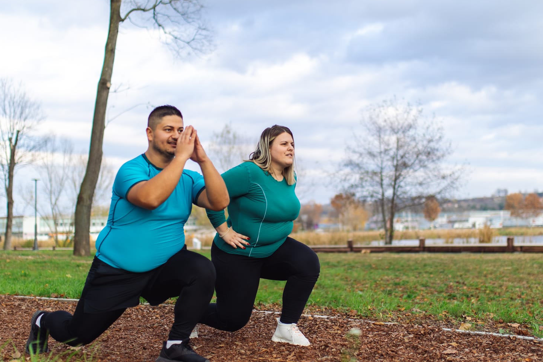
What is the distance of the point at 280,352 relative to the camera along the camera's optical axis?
13.5ft

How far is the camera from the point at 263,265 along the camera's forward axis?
449 centimetres

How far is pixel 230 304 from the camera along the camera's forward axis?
425 centimetres

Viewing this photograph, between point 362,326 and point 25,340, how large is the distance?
288 centimetres

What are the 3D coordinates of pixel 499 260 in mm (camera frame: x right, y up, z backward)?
(6625, -2296, -16279)

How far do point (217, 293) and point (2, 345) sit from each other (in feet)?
5.87

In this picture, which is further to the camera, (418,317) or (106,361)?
(418,317)

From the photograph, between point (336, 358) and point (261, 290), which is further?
point (261, 290)

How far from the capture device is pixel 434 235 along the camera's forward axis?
113ft

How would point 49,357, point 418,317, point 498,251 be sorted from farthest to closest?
point 498,251 → point 418,317 → point 49,357

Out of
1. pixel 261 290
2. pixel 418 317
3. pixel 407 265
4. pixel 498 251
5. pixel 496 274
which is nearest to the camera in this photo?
pixel 418 317

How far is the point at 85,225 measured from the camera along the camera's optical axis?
15947mm

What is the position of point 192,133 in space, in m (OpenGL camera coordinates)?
(-0.49, 0.30, -3.52)

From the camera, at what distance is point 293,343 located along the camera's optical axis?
4355mm

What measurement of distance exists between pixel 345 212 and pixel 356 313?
73.7 meters

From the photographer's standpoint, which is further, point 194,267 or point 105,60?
point 105,60

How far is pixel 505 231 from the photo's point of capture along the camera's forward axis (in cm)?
3497

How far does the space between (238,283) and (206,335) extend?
0.79 m

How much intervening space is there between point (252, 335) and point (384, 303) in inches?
94.5

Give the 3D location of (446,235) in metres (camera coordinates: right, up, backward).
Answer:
(9.97, -3.08, -31.90)

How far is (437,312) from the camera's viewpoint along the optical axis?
20.3ft

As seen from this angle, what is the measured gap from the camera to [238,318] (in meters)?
4.29

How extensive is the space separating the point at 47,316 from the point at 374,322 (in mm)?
2921
